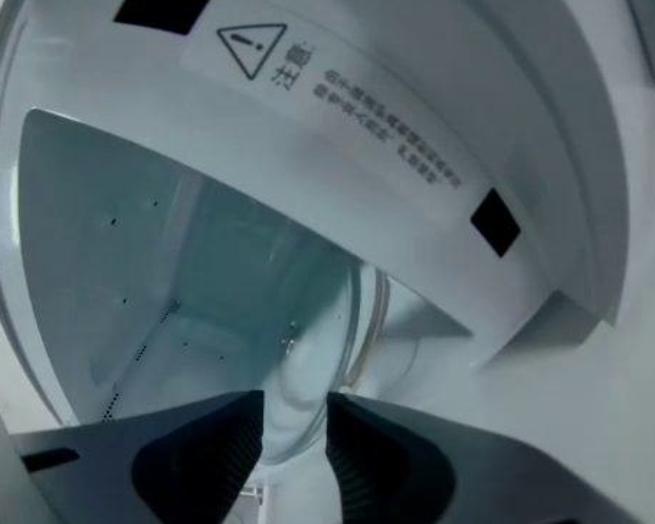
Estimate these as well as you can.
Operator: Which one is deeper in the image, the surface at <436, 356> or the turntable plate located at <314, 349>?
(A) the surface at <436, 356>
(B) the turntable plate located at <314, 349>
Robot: B
